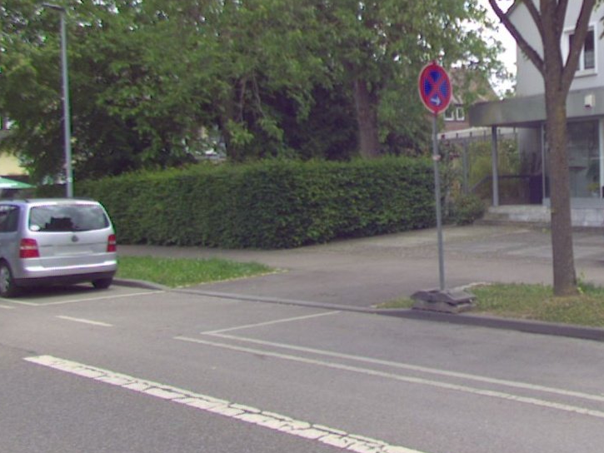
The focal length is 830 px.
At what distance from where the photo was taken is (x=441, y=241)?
771 inches

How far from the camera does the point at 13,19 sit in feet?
96.7

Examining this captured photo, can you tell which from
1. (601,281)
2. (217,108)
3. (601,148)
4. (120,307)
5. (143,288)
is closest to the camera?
(601,281)

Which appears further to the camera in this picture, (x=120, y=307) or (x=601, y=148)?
(x=601, y=148)

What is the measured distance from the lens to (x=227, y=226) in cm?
2277

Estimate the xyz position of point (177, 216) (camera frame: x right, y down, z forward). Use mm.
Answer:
(-3415, -303, 24702)

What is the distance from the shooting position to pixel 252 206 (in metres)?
21.9

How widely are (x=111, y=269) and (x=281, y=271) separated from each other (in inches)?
117

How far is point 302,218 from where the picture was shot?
837 inches

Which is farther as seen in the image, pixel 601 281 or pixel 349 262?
pixel 349 262

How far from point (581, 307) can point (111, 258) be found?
8890 millimetres

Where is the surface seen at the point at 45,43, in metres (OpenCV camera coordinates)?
(-7.49, -5.34, 26.72)

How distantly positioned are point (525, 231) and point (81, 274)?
35.4 ft

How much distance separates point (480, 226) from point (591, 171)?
358 cm

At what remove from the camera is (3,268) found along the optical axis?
33.2 ft

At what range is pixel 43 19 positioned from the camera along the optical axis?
2852 cm

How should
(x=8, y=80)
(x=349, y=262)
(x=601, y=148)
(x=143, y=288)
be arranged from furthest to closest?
(x=601, y=148) → (x=349, y=262) → (x=143, y=288) → (x=8, y=80)

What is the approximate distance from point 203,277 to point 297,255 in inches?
174

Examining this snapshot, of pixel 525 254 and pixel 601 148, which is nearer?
pixel 525 254

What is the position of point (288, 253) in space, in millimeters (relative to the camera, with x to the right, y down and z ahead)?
(-244, 617, 20330)

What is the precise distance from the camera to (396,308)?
10389 mm

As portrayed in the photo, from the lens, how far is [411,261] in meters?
16.3

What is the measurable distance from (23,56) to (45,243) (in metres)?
13.8
